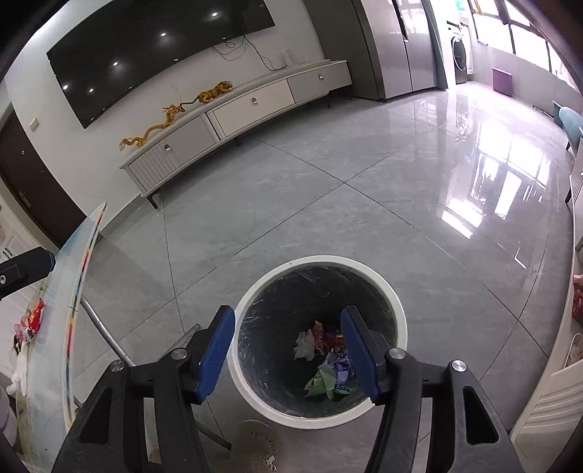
the spot at pixel <205, 71> camera range - 111.6 cm
the spot at pixel <309, 119> camera depth - 141.4 cm
camera-to-spot at pixel <167, 150> distance - 114.4 cm
